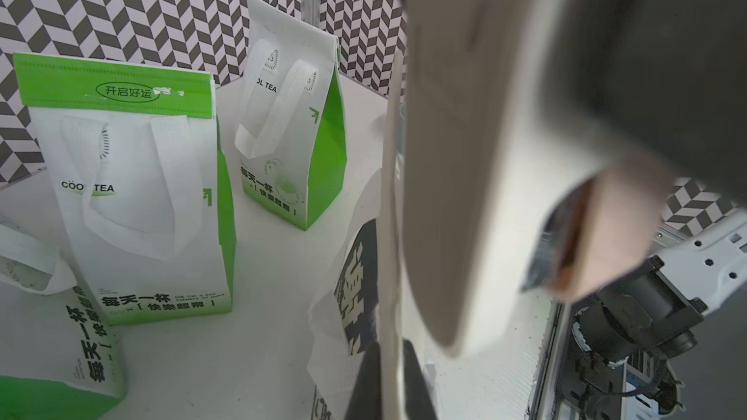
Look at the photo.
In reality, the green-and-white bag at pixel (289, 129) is 12.3 cm wide.
